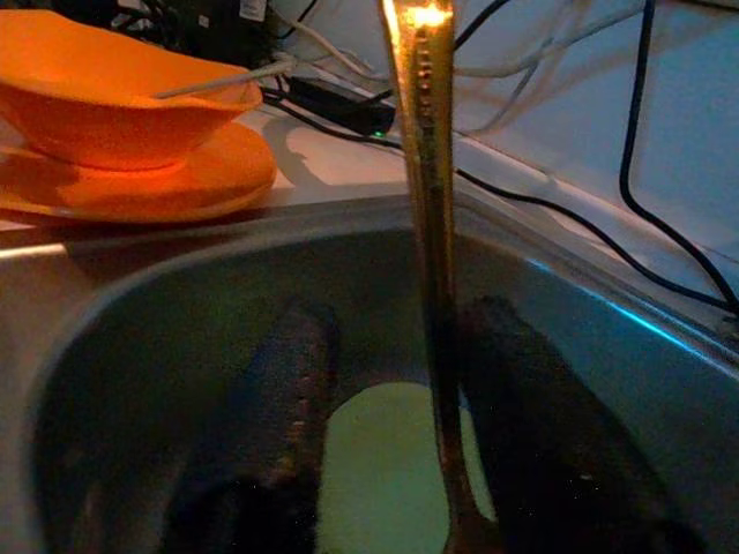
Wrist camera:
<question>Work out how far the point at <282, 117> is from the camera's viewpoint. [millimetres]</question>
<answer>520</answer>
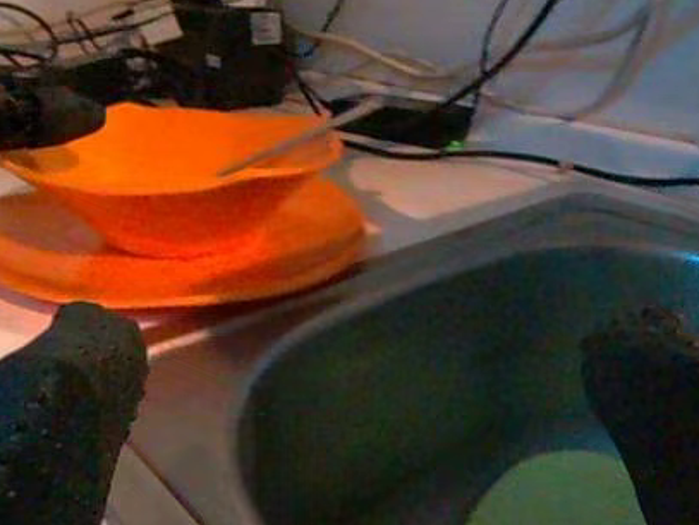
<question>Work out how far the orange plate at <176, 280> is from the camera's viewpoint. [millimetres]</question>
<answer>360</answer>
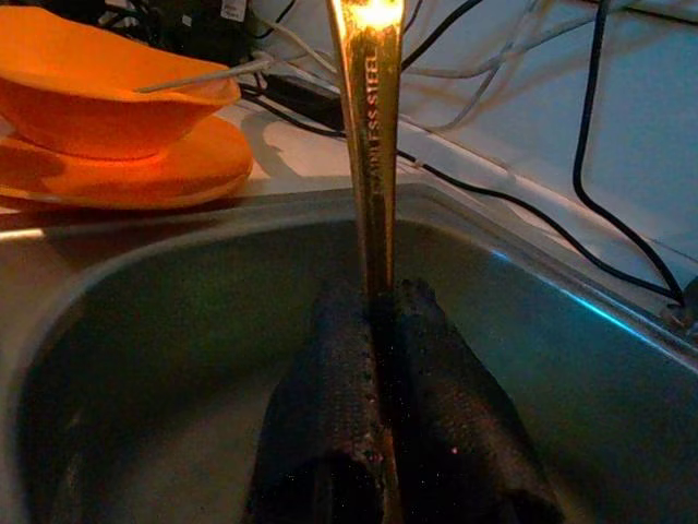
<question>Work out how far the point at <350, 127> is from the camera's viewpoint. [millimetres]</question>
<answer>79</answer>
